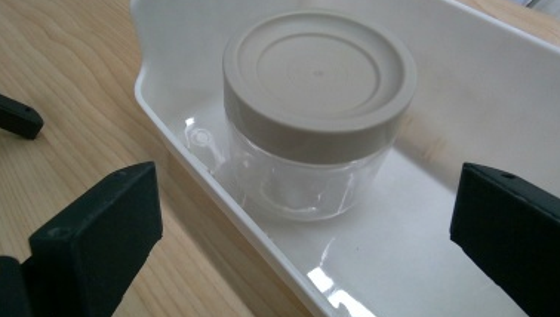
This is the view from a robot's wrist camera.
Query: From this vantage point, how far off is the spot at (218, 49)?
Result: Roughly 21.1 centimetres.
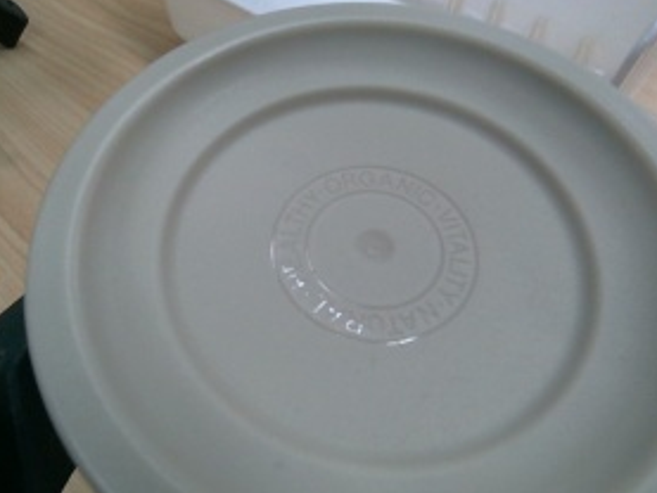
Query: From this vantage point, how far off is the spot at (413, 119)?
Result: Roughly 9.0 centimetres.
